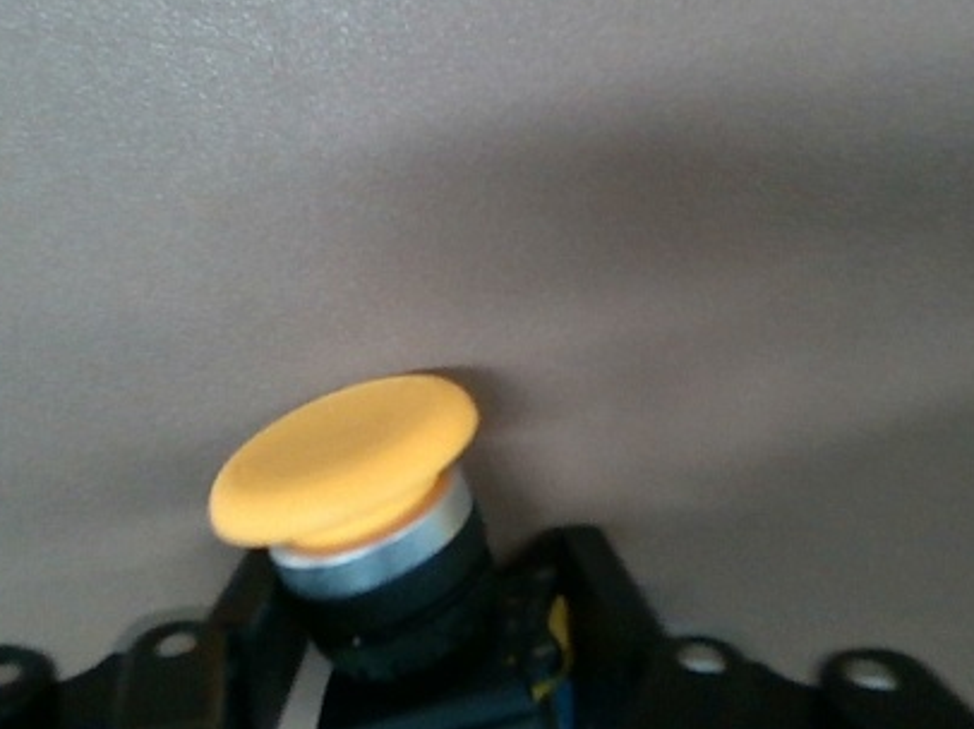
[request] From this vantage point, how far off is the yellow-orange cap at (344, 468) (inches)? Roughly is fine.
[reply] Along the camera's viewing axis, the yellow-orange cap at (344, 468) is 5 in out.
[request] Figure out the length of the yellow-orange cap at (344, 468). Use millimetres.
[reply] A ruler laid along the yellow-orange cap at (344, 468) would read about 40 mm.
